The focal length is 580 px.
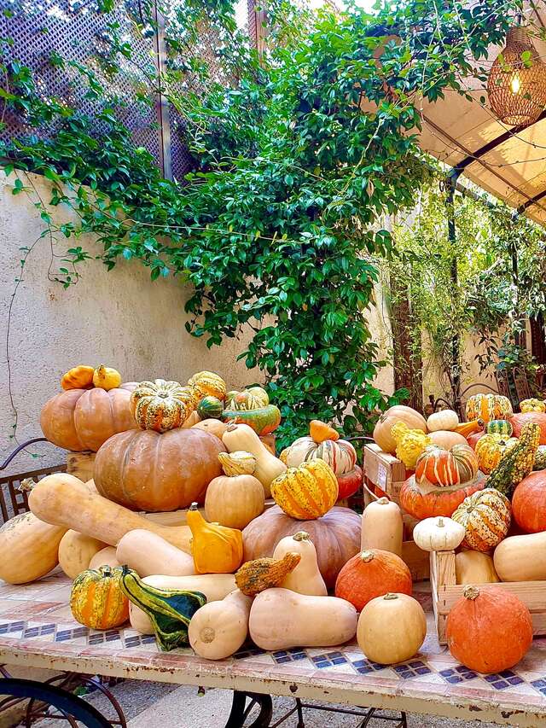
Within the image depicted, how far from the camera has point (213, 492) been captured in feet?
6.01

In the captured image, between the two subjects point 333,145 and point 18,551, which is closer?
point 18,551

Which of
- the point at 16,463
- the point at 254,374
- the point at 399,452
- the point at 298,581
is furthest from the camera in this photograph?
the point at 254,374

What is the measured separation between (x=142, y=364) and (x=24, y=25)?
2204 mm

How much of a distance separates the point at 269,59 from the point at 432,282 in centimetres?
326

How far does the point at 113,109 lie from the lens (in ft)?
12.9

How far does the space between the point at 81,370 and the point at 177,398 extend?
832 mm

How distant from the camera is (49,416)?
2660mm

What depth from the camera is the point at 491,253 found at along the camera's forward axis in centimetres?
746

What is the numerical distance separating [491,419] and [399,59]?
2759 mm

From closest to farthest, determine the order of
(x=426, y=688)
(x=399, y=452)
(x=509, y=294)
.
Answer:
1. (x=426, y=688)
2. (x=399, y=452)
3. (x=509, y=294)

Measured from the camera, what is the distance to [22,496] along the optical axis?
128 inches

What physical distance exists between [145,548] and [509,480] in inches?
39.1

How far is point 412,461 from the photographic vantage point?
70.9 inches

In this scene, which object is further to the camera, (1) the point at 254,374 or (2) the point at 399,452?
(1) the point at 254,374

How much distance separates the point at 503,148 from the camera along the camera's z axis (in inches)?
234

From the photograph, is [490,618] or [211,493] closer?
[490,618]

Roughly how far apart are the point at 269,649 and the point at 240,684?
11cm

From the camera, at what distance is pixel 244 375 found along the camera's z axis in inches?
208

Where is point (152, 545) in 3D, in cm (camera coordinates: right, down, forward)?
(-33, 50, 161)

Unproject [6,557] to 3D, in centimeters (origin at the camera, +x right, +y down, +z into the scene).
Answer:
(-84, 61, 183)

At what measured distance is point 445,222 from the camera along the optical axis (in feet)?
23.6

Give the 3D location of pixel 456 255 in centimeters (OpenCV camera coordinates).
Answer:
(228, -134, 721)
